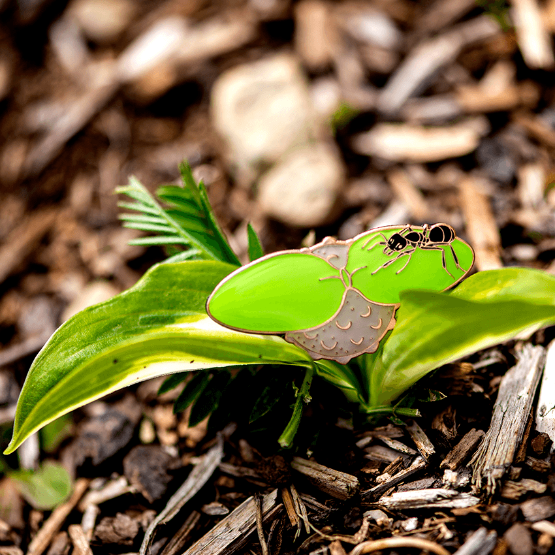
Q: Looking at the light grey rock at [303, 186], how wide is it?
A: Best guess: 0.8 inches.
Q: Judging by the image, how wide do you think the blurred stone at [262, 111] is?
A: I'd put it at 1.2 inches.
Q: Which is farther from the spot the photo was taken from, the enamel pin or the light grey rock at [303, 186]?
A: The light grey rock.
Q: What's the span of the enamel pin along its longest direction?
A: Looks like 1.8 inches.
Q: The splintered wood piece at [508, 418] — real length?
A: It measures roughly 1.1 inches.
Q: Need to know the nearer one: the blurred stone at [262, 111] or the green ground plant at [239, 360].
A: The green ground plant, by the look of it.
